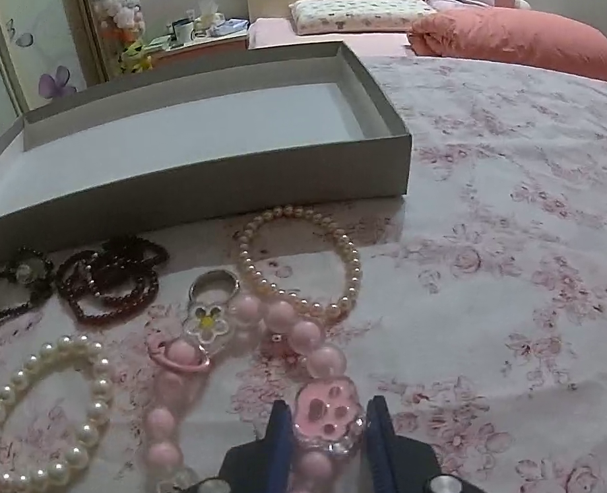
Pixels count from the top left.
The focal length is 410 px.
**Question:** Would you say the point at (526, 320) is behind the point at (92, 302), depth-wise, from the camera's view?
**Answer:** Nope.

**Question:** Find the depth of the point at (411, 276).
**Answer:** 16.5 cm.

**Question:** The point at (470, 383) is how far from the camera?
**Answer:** 12.6 cm.

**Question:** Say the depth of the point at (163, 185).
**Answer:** 18.5 cm.

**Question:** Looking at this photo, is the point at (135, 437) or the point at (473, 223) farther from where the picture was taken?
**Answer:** The point at (473, 223).

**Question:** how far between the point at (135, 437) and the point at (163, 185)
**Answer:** 11.4 cm.

